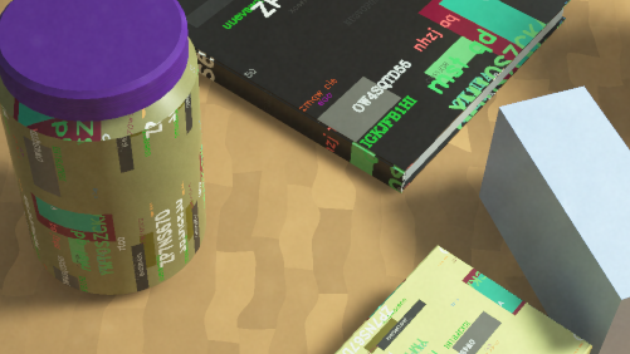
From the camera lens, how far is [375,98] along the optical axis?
1.744 feet

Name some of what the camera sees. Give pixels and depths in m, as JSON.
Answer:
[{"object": "block", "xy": [591, 231], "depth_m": 0.428}, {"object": "jar", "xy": [103, 128], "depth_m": 0.394}, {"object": "book", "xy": [327, 4], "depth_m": 0.574}]

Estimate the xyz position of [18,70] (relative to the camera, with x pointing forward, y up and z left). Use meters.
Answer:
(0.387, 0.036, 0.101)

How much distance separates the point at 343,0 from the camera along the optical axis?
57.6cm

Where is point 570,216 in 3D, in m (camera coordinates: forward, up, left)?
(0.432, -0.015, -0.099)

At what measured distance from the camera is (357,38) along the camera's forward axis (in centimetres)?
55.8

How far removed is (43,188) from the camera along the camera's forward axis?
0.422 m

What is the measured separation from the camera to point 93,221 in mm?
428

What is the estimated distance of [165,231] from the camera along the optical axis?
17.61 inches

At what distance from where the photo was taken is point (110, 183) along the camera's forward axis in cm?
41.2

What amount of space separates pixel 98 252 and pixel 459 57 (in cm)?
20.9

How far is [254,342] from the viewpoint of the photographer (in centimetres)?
46.0
